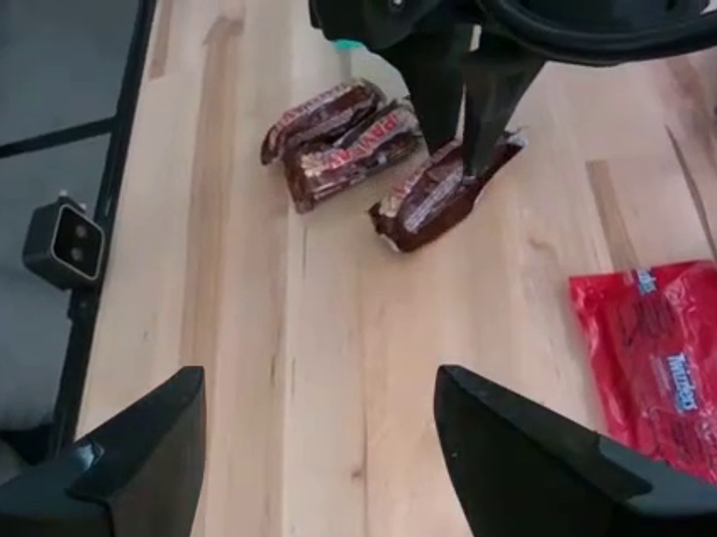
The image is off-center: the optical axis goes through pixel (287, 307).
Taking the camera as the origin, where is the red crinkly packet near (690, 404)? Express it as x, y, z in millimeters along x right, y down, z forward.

(174, 44, 235)

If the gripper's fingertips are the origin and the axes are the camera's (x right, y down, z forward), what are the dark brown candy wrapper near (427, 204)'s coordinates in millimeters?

(69, -73, 197)

